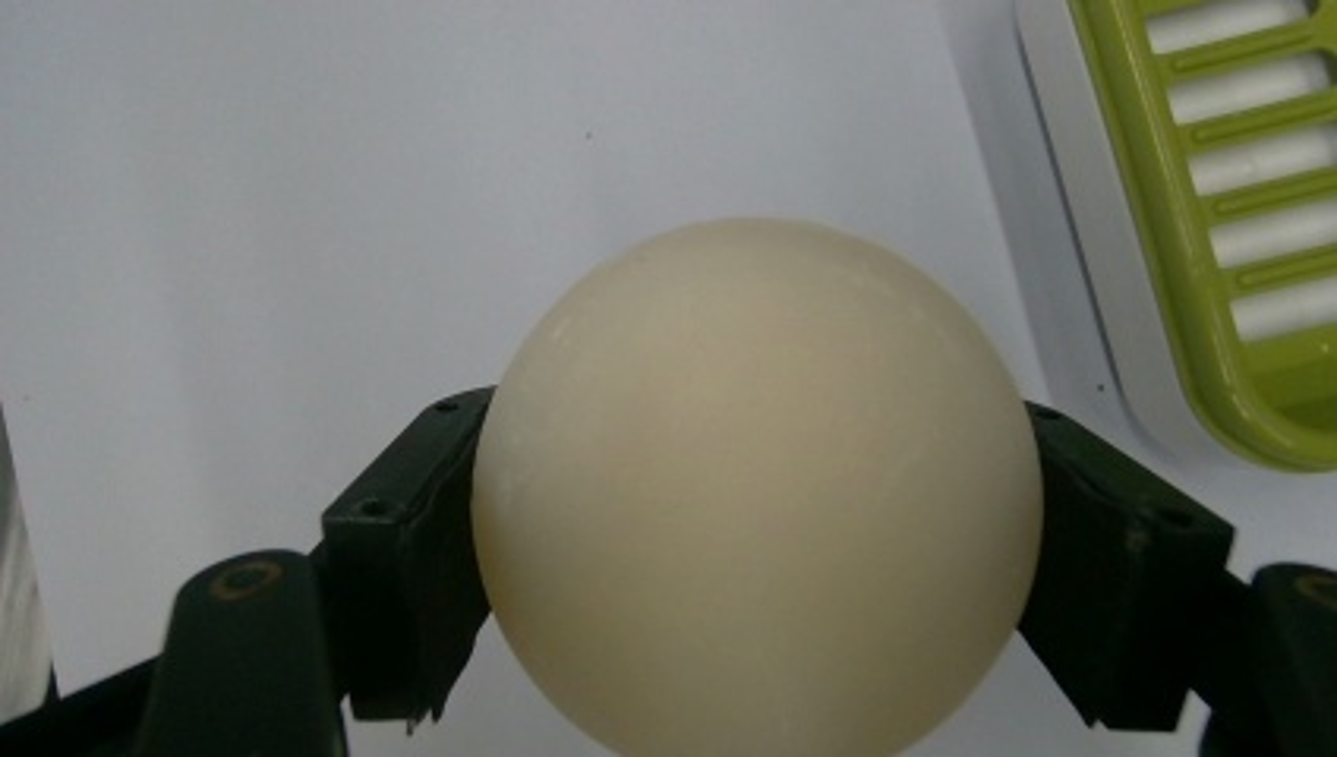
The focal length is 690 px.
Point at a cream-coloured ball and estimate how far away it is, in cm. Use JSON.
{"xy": [758, 471], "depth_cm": 6.1}
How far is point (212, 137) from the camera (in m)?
0.179
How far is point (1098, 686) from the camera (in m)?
0.068
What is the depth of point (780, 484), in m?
0.061
